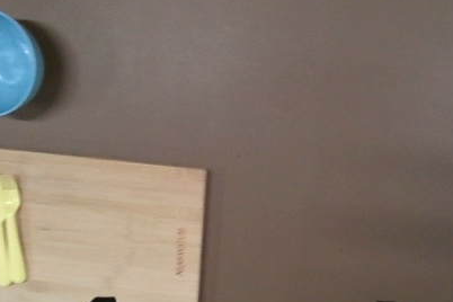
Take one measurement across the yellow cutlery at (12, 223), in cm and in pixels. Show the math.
Actual size ≈ 15.3 cm
Endpoints: (8, 175), (19, 281)
Apparent size = √((19 − 8)² + (281 − 175)²) = 107 px
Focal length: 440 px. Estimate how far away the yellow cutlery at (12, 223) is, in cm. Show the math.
Depth = focal length × actual size / apparent size = 440 × 15.3 / 107 = 62.9 cm
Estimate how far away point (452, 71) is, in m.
0.56
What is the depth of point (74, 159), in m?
0.59
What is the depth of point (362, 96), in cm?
57.2
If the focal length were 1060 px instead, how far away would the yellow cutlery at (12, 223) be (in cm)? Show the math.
Depth = focal length × actual size / apparent size = 1060 × 15.3 / 107 = 151.6 cm
